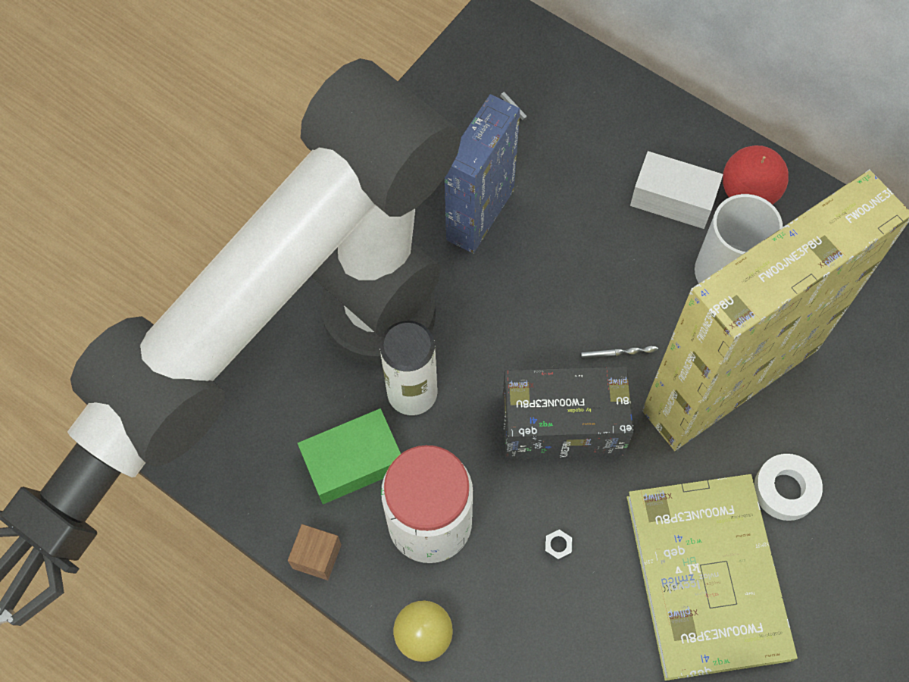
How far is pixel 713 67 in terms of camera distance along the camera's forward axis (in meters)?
1.43

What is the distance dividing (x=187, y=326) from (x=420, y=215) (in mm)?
398

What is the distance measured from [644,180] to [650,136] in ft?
0.31

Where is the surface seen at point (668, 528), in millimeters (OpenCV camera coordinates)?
(213, 187, 1201)

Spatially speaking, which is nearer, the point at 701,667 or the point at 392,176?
the point at 392,176

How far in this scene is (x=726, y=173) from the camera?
4.372 ft

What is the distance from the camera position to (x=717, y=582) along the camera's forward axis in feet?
3.87

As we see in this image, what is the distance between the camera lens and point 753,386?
122.8cm

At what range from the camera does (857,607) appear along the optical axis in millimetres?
1188

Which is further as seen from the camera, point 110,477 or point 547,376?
point 547,376

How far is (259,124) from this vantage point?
224.7 cm

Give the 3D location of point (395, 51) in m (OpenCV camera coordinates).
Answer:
(-0.114, -0.554, 2.309)

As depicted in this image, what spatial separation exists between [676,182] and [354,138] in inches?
18.65

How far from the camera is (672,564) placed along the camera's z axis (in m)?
1.19

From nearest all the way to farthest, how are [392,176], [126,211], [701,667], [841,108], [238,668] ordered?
[392,176], [701,667], [841,108], [238,668], [126,211]

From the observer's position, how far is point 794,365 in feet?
4.21

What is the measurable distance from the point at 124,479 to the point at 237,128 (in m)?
0.69
